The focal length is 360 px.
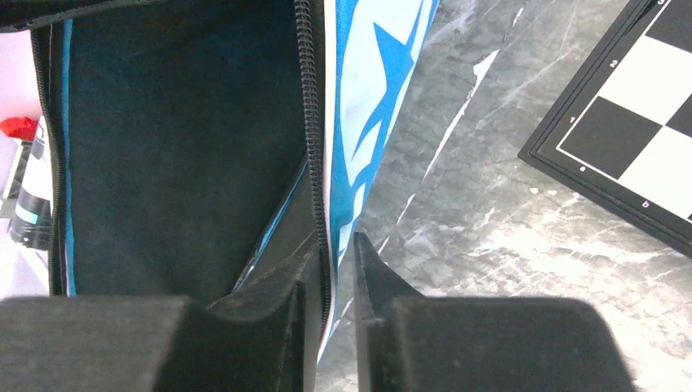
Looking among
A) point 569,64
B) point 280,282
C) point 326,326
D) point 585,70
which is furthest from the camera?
point 569,64

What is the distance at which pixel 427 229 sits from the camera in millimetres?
267

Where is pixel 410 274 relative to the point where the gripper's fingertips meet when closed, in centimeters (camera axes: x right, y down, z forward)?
(5.1, 4.3, 12.3)

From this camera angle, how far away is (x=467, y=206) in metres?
0.253

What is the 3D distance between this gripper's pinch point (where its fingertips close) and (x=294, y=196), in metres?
0.161

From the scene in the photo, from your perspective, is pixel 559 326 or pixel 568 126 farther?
pixel 568 126

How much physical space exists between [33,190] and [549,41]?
1.818ft

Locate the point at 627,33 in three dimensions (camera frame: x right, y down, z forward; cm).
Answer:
(15.1, -8.8, 19.3)

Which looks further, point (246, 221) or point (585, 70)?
point (246, 221)

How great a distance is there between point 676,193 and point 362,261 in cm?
18.7

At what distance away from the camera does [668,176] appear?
0.186m

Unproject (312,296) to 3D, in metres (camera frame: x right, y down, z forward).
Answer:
(-0.011, 0.029, 0.100)

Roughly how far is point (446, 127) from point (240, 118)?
15.1 centimetres

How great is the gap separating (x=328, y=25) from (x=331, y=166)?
39mm

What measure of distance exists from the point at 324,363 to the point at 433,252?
14.3cm

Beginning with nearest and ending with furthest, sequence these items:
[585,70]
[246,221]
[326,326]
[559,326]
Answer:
[559,326] < [326,326] < [585,70] < [246,221]

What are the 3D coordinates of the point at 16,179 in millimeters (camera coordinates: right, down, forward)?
(-506, -23, 529)

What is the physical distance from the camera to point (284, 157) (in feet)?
0.952

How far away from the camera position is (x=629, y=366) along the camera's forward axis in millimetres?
211

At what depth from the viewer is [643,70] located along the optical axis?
0.190 meters

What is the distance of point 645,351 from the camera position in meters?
0.208

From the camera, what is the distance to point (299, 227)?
0.990 ft

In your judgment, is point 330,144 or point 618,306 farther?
point 618,306

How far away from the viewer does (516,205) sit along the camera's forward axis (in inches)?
9.37

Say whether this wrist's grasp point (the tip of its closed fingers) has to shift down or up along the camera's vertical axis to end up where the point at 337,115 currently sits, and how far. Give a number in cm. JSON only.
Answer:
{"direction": "up", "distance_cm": 4.2}

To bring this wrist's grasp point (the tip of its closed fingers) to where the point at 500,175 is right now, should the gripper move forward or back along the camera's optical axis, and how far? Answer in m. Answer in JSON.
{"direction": "forward", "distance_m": 0.093}
